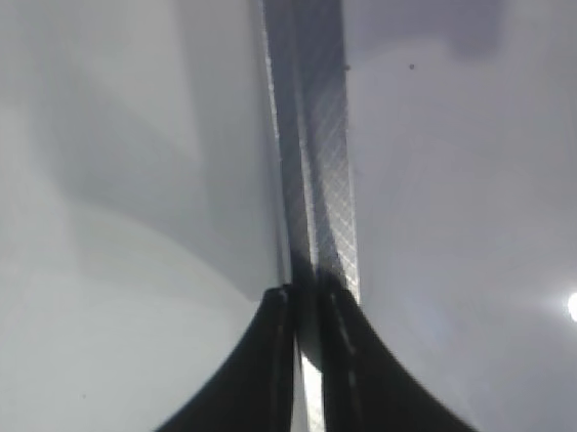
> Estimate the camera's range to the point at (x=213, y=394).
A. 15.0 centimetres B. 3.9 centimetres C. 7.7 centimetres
C
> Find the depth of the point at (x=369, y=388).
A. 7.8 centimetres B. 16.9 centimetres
A
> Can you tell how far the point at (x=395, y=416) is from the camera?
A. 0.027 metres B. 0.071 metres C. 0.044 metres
B
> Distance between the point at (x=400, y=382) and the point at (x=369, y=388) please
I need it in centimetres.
0.6 centimetres.
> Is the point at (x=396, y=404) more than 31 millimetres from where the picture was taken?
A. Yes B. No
A
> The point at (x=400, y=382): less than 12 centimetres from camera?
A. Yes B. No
A
